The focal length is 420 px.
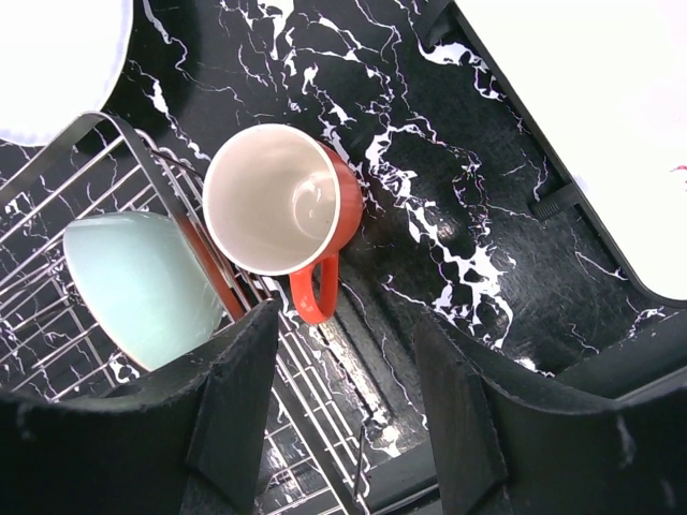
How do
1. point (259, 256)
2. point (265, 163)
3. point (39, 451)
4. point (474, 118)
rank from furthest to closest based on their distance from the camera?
point (474, 118) → point (265, 163) → point (259, 256) → point (39, 451)

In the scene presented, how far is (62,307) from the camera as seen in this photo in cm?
40.5

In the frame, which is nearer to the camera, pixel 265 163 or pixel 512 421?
pixel 512 421

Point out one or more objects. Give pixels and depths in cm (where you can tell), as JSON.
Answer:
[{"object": "rack wire", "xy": [75, 193]}, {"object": "orange-red mug", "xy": [281, 199], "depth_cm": 31.4}]

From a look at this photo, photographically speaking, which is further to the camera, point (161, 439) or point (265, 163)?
point (265, 163)

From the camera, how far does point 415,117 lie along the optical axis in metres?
0.305

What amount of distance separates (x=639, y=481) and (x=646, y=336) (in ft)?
0.981

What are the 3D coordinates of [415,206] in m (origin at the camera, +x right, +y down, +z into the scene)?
(0.050, -0.041, 0.311)

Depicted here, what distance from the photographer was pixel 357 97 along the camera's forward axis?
0.314m

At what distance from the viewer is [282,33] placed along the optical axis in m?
0.325

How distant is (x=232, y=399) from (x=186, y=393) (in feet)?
0.074

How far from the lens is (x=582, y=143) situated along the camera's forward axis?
0.248 metres

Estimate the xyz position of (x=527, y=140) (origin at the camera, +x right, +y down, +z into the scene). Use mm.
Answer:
(124, -84, 287)

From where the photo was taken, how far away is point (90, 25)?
0.347 m

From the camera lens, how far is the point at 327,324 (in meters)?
0.337

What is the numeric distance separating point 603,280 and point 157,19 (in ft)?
1.329

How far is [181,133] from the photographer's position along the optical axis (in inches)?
13.97

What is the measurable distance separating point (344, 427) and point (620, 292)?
0.228 metres
